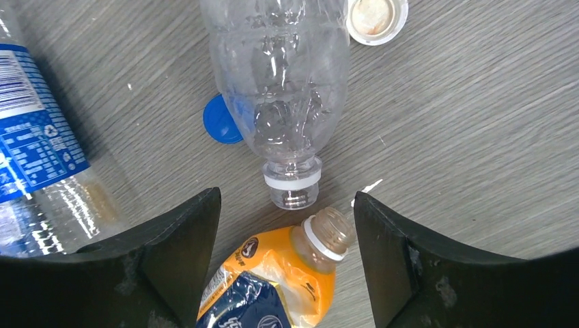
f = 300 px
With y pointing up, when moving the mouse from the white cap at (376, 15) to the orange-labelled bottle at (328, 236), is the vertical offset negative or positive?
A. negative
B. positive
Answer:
A
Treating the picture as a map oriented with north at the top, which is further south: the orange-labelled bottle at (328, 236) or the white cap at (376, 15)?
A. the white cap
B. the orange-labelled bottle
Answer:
B
